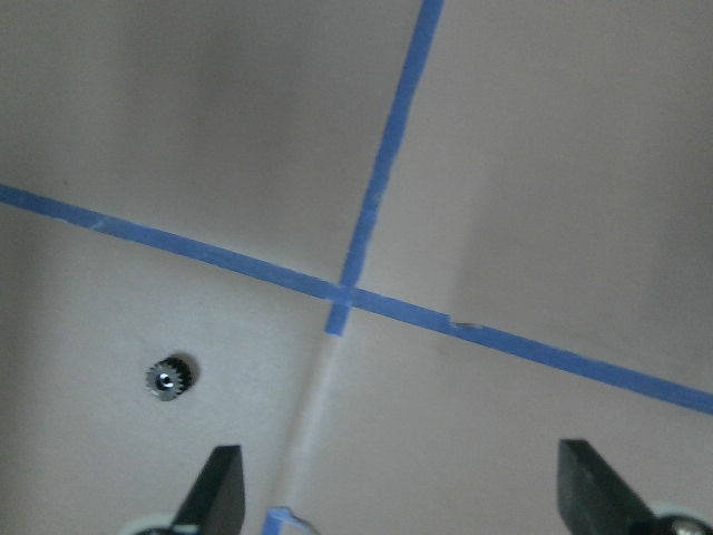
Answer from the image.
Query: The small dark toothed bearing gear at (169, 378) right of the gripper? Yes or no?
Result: no
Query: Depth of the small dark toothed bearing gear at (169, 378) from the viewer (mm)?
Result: 282
